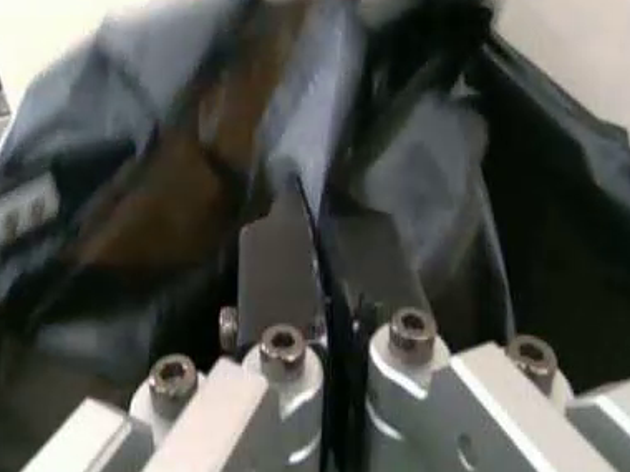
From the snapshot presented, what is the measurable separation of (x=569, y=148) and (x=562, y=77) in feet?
0.181

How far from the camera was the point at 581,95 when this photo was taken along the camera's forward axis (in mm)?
398

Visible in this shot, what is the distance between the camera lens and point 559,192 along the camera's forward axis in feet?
1.234

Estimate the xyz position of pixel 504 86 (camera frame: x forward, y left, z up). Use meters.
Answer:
(0.378, -0.128, 0.077)

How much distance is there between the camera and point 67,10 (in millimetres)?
583

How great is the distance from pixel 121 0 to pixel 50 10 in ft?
0.394

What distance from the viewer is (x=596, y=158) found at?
35.6 centimetres

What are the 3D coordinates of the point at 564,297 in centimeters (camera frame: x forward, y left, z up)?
(40.1, -17.3, -3.1)

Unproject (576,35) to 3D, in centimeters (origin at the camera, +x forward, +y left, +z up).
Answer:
(38.5, -17.8, 10.4)

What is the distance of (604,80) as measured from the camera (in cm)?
38.8

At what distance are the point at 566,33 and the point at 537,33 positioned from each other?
0.69 inches

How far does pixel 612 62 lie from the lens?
38.2 centimetres

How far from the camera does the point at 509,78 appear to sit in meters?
0.376

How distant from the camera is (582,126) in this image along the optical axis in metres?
0.359

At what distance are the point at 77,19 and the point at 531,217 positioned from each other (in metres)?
0.497

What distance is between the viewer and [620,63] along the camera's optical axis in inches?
14.97
